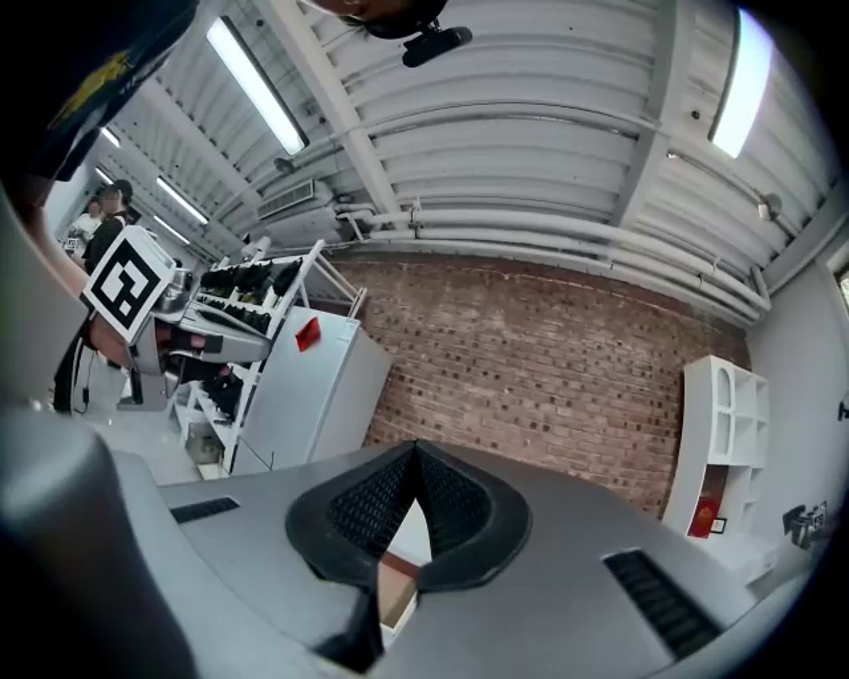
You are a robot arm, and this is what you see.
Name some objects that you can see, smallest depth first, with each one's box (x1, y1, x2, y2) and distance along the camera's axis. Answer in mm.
- white cabinet: [235, 306, 391, 469]; 802 mm
- white shelf unit: [186, 240, 367, 479]; 1388 mm

